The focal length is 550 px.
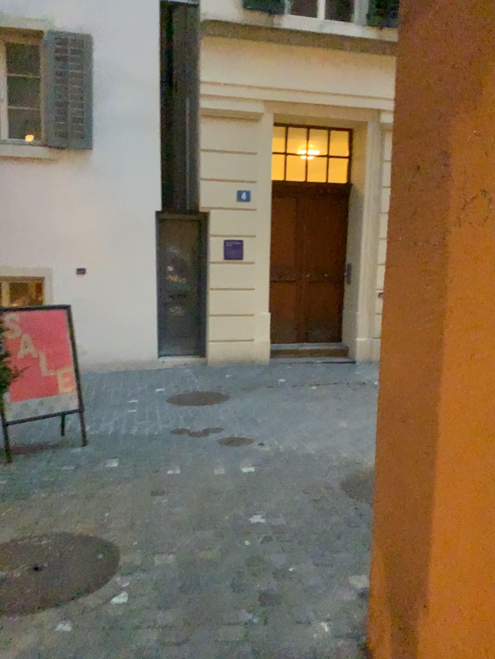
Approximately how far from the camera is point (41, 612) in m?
2.11

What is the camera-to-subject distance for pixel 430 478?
4.42 feet

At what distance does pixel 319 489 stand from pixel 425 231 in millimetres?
2283

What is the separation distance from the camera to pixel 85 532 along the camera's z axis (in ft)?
9.16

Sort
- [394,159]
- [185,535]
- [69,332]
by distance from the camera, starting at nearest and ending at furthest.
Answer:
1. [394,159]
2. [185,535]
3. [69,332]

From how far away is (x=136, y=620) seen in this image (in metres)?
2.06

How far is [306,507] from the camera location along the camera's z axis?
3.09m

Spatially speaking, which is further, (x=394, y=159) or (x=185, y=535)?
(x=185, y=535)

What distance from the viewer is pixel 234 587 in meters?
2.29

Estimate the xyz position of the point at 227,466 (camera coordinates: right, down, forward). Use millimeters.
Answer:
(-135, 993, 3773)

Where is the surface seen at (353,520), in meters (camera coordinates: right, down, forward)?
(0.57, 1.06, 2.93)

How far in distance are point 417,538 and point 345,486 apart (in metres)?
1.98

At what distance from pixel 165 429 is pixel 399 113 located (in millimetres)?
3628

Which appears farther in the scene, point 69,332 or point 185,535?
point 69,332

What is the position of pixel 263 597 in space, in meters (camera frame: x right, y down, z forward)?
(0.07, 1.11, 2.21)

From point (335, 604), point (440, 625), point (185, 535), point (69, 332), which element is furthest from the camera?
point (69, 332)

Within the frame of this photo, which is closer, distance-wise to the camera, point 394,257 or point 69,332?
point 394,257

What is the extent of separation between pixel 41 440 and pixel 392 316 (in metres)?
3.57

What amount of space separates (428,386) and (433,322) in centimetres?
17

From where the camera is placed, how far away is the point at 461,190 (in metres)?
1.24

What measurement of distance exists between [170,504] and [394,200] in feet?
7.36

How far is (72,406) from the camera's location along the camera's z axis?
4.44 metres

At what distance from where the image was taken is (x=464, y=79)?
1225 mm
